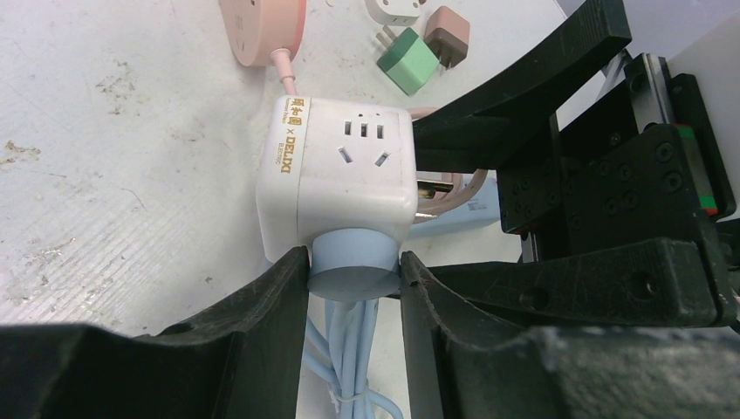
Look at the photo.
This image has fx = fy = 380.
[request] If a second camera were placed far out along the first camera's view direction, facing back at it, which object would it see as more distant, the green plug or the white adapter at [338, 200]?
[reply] the white adapter
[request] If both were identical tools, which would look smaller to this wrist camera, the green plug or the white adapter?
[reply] the green plug
